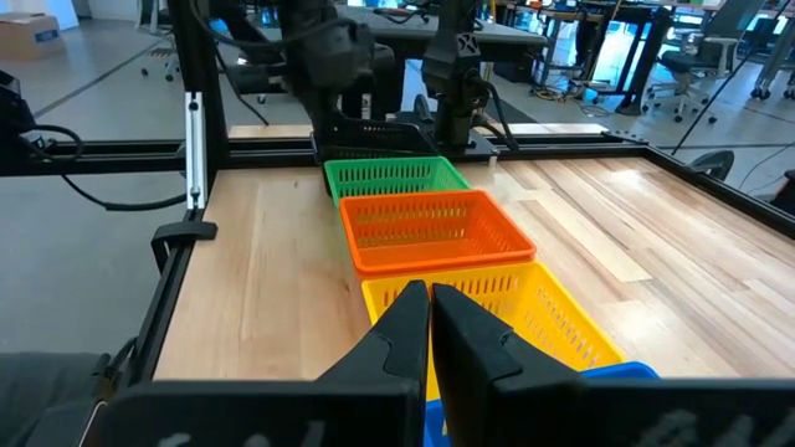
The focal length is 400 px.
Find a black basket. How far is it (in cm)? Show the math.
Pixel: (357, 138)
Edges: (312, 144), (424, 134)
Size in the image = √((424 - 312)² + (144 - 134)²) = 112 px
Physical size ≈ 16.2 cm
Distance from the camera = focal length × physical size / size in the image = 400 × 16.2 / 112 = 57.9 cm
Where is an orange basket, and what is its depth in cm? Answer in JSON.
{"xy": [420, 231], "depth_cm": 42.3}
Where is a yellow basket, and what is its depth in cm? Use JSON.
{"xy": [514, 289], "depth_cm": 33.6}
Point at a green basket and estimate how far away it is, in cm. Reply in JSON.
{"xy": [415, 174], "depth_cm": 49.2}
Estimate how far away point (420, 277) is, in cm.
30.2
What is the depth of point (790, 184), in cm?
189.5
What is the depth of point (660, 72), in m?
3.813
